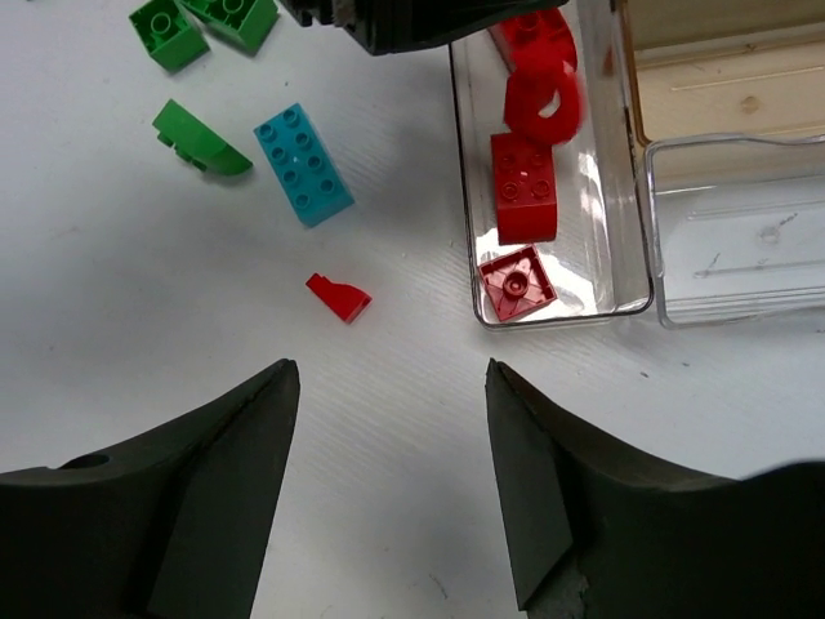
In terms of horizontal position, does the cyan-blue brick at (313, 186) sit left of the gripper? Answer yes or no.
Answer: yes
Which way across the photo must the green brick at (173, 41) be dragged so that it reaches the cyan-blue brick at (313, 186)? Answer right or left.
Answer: right
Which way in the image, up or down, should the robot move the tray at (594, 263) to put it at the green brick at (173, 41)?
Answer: up
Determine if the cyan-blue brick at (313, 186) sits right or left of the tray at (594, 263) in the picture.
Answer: left
